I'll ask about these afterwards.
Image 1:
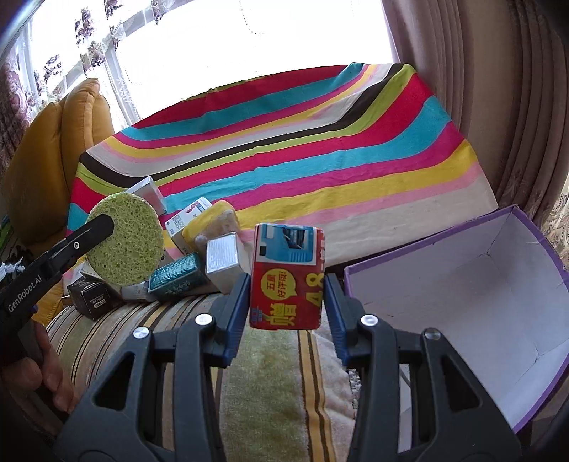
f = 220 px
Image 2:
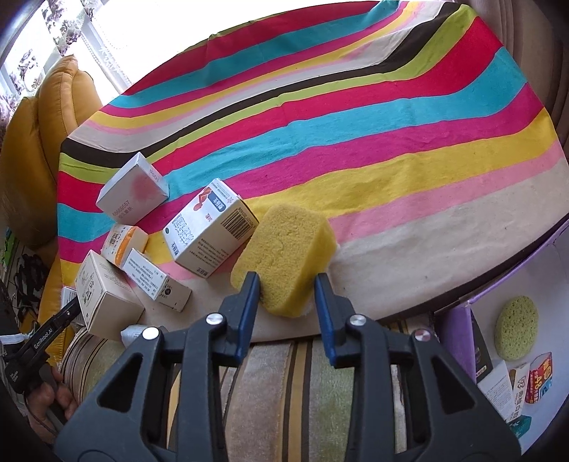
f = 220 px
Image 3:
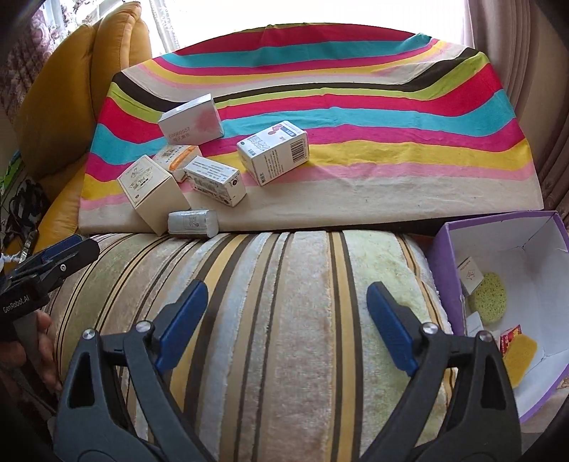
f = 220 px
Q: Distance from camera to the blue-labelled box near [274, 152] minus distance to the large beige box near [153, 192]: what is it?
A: 3.3 centimetres
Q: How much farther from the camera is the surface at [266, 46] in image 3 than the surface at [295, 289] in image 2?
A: 37.5 centimetres
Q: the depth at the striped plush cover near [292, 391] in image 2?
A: 9.3 centimetres
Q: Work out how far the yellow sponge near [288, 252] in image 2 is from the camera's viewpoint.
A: 11.8 centimetres
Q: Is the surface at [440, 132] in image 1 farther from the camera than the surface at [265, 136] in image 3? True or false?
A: true
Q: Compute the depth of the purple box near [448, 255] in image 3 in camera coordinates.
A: 15.7 centimetres
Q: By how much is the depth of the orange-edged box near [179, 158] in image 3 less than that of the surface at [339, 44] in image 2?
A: 13.0 centimetres
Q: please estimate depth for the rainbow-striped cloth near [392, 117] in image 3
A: 29.6 centimetres
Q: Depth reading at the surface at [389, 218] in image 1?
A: 24.1 centimetres
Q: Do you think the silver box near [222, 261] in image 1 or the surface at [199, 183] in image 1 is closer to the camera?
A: the silver box near [222, 261] in image 1
